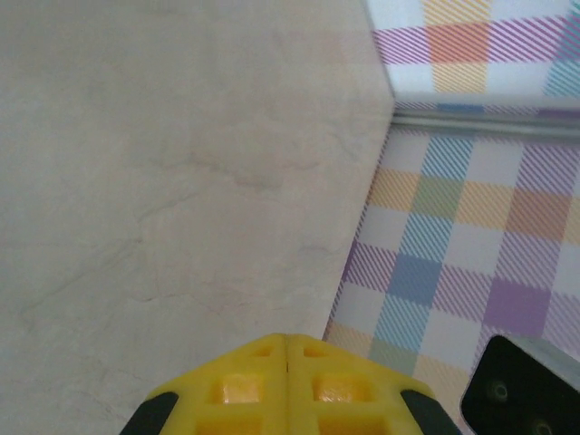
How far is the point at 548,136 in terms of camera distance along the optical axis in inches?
26.00

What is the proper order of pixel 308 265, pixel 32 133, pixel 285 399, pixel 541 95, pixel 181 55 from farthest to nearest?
pixel 541 95
pixel 308 265
pixel 181 55
pixel 32 133
pixel 285 399

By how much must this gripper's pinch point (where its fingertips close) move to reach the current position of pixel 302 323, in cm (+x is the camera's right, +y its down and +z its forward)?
(2.7, 13.6, 48.4)

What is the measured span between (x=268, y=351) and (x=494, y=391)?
0.333ft

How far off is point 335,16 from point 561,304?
1.924 feet

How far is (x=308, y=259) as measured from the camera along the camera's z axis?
0.547 meters

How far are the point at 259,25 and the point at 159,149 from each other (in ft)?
0.541

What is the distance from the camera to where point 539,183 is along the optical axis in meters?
0.657

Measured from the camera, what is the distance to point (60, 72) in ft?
0.669

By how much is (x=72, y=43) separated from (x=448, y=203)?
0.689 m

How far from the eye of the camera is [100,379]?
0.271m

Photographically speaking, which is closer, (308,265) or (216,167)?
(216,167)

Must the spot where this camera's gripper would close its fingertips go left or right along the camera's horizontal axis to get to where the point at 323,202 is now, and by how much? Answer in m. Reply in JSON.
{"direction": "right", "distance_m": 0.058}

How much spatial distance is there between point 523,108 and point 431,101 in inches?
6.42

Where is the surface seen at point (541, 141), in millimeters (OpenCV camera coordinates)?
(493, -148, 676)

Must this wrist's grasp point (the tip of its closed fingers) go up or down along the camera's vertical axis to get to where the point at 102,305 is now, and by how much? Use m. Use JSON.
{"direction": "down", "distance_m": 0.029}

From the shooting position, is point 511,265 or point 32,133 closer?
point 32,133

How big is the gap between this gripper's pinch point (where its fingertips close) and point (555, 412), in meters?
0.094

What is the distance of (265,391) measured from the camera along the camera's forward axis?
66 millimetres

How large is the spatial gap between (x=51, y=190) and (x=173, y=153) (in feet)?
0.314

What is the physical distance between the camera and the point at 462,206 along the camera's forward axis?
0.705 metres

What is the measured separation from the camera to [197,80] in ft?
0.952

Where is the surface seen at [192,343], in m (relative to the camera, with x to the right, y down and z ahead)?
(-0.093, 0.125, 0.356)

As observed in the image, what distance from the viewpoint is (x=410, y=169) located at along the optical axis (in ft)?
2.533

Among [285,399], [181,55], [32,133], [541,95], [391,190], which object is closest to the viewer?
[285,399]

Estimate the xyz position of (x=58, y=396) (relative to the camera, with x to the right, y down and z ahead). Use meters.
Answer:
(-0.157, 0.124, 0.245)

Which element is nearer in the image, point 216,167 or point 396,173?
point 216,167
